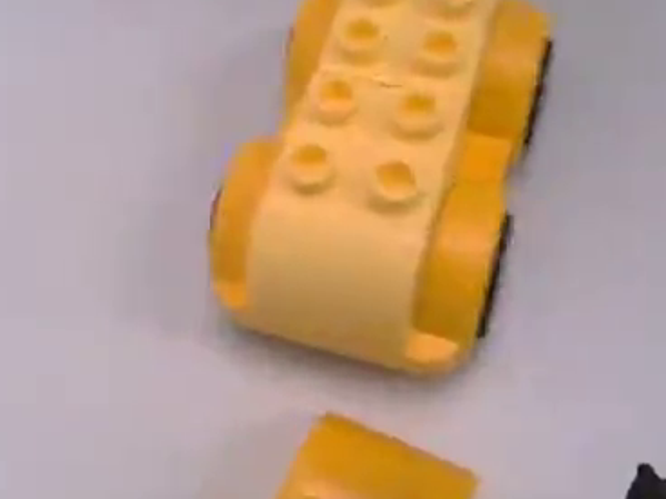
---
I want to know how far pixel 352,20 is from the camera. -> The depth is 14.7 centimeters.
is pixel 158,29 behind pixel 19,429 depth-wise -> yes
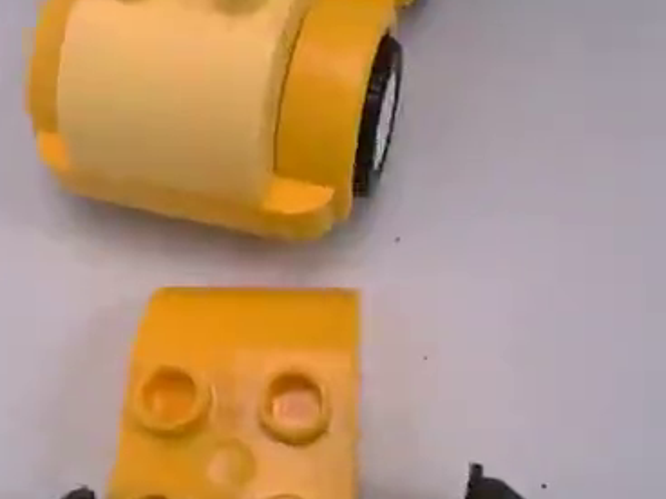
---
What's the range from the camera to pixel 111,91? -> Roughly 10.1 centimeters from the viewpoint.
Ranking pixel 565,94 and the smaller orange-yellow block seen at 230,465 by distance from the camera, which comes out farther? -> That's pixel 565,94.
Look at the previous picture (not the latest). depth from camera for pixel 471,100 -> Roughly 14.3 centimeters from the viewpoint.
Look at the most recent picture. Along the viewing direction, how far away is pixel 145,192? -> 11.1 centimeters, roughly.
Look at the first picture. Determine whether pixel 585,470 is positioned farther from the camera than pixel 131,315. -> no
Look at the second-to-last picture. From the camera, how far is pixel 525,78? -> Depth: 15.1 centimeters.
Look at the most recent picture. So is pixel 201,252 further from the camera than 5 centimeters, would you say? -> yes
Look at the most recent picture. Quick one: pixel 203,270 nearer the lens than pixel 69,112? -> no
